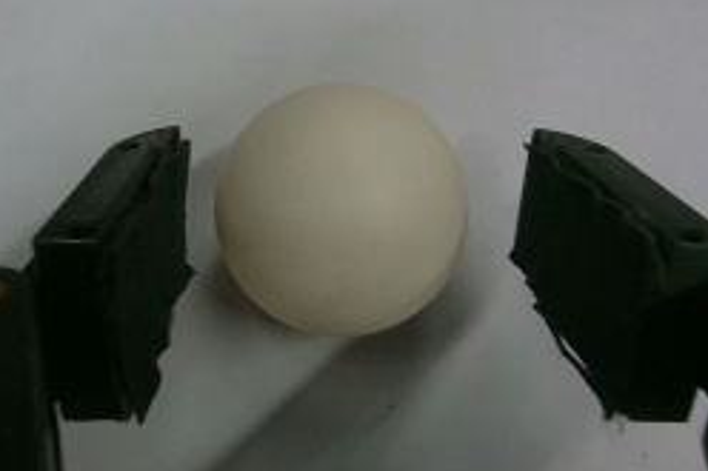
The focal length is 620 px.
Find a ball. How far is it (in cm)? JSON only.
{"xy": [341, 212], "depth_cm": 8.5}
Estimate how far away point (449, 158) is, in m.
0.09
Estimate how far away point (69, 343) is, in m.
0.07
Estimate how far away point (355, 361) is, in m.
0.11
